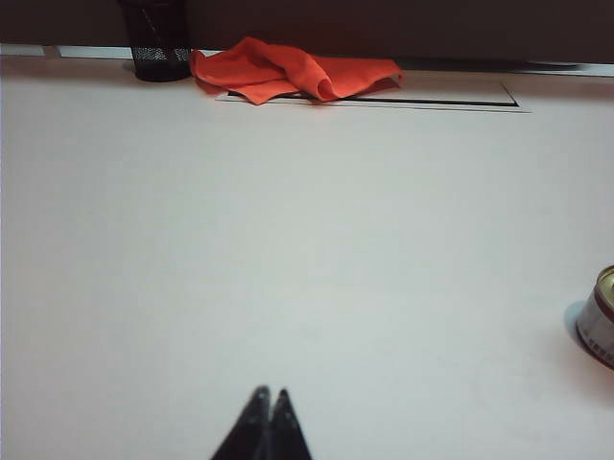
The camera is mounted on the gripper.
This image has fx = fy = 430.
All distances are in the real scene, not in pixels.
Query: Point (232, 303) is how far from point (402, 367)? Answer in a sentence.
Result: My estimate is 11.3 cm.
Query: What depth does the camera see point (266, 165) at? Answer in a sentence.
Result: The depth is 42.9 cm.
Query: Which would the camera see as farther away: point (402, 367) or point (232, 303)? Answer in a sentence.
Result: Point (232, 303) is more distant.
